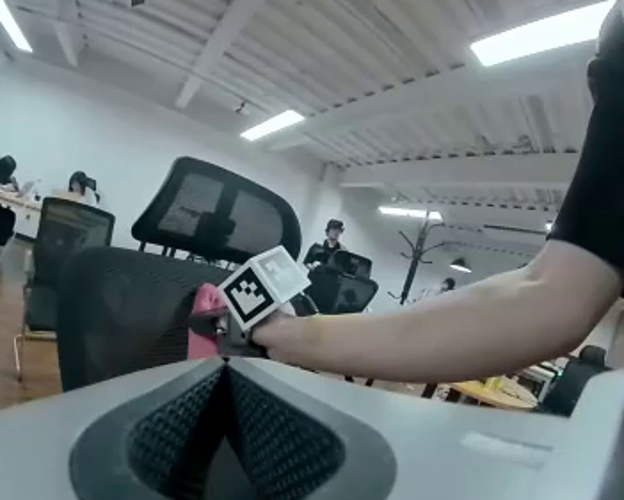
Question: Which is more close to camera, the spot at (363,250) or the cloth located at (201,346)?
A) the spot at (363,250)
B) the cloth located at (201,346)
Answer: B) the cloth located at (201,346)

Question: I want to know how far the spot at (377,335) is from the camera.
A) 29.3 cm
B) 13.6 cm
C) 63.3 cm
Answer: A) 29.3 cm

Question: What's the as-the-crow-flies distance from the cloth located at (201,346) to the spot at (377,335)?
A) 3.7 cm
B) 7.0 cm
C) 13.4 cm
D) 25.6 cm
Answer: D) 25.6 cm

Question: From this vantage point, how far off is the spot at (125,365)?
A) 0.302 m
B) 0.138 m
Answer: A) 0.302 m

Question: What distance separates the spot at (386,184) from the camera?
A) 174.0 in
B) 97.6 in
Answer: A) 174.0 in

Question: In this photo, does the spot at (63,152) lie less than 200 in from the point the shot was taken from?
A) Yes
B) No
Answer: A) Yes

